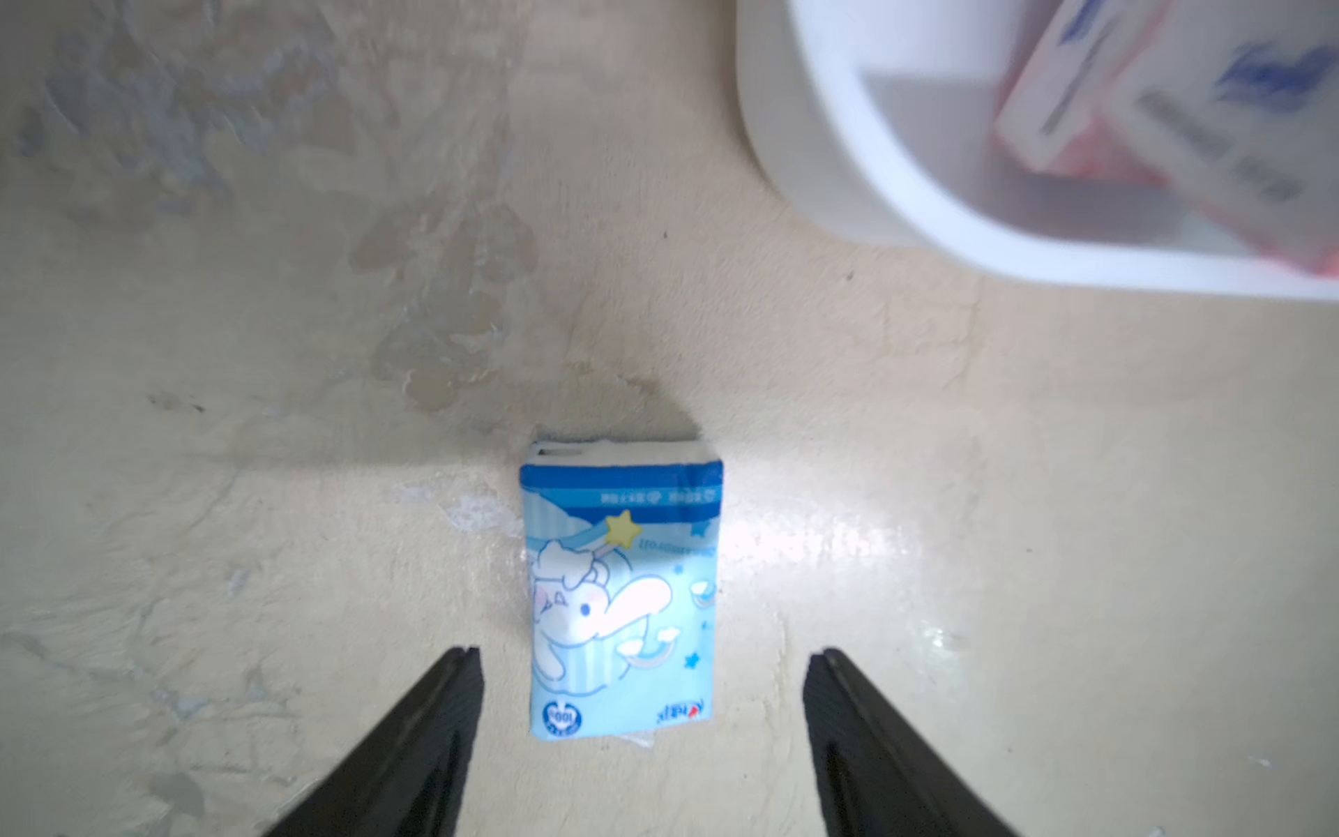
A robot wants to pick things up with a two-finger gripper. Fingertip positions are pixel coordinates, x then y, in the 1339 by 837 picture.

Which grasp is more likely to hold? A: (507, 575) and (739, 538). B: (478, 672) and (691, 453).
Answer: A

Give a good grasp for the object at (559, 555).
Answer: [[498, 571], [740, 561]]

